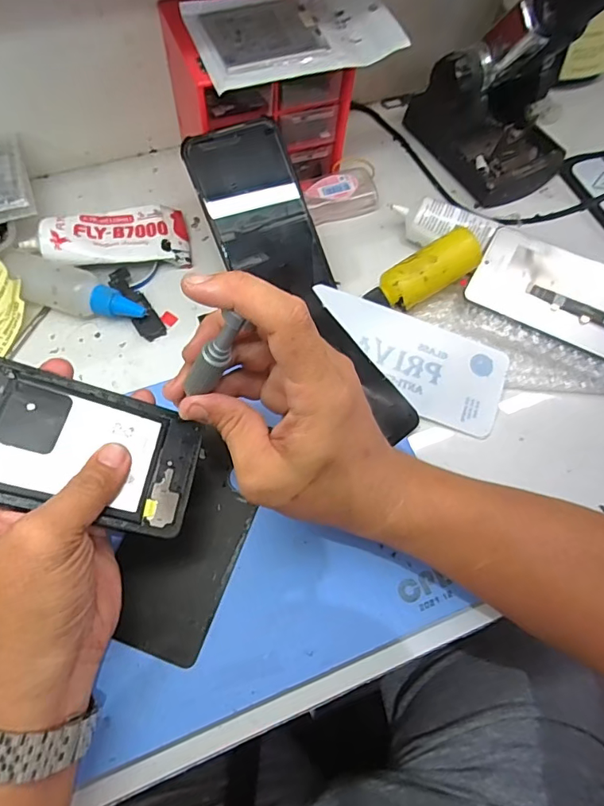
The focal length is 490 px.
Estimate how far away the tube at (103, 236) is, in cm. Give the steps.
Edges: (36, 237), (190, 237)
Real span ≈ 12.8 cm
Apparent span = 190 − 36 = 154 px
Depth = focal length × real span / apparent span = 490 × 12.8 / 154 = 40.7 cm
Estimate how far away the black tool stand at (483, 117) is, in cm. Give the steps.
Edges: (483, 45), (484, 208)
Real span ≈ 15.0 cm
Apparent span = √((484 − 483)² + (208 − 45)²) = 163 px
Depth = focal length × real span / apparent span = 490 × 15.0 / 163 = 45.1 cm
